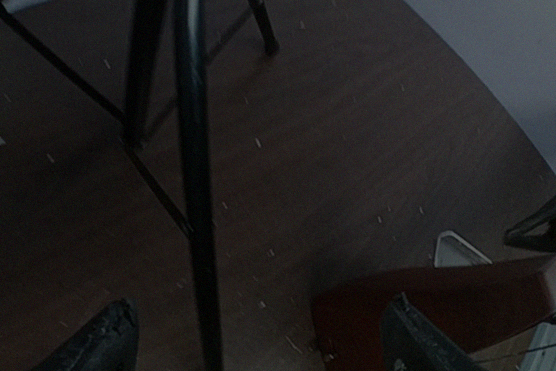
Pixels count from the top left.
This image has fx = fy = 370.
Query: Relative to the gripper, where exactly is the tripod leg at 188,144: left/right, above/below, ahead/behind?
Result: left: 1.2 in; up: 0.6 in; forward: 3.1 in
